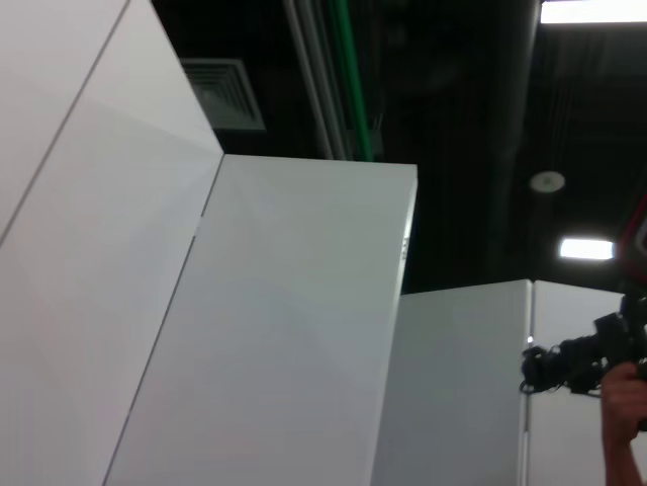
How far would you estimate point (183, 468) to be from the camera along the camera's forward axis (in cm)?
91.9

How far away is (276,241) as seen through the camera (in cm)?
112.9

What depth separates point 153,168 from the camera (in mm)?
1007

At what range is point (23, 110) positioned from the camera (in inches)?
28.86

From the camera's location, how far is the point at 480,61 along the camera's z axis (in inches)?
126.78

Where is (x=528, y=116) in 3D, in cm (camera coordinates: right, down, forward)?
(120.5, -73.9, 353.5)

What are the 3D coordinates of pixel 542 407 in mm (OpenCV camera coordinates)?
(489, 349, 1345)

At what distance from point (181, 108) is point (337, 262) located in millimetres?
384

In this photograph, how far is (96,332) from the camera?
884 mm

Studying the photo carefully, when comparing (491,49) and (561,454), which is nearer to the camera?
(561,454)

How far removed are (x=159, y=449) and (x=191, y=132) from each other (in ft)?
1.790

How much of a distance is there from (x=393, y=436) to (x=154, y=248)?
78.8 cm

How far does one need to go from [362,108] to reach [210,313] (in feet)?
7.631

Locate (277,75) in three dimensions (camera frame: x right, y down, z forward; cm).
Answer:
(-19.8, -86.8, 313.1)

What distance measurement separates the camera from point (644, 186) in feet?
12.790

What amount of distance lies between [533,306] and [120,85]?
1077 millimetres

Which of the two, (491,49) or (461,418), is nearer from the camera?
(461,418)

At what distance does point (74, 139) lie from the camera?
32.25 inches

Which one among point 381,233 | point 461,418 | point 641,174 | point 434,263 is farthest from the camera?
point 434,263

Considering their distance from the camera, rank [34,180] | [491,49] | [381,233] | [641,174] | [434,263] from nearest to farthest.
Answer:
[34,180]
[381,233]
[491,49]
[641,174]
[434,263]

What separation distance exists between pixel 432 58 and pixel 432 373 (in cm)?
216.9

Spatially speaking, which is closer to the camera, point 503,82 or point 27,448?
point 27,448

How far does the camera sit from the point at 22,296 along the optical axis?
745 mm
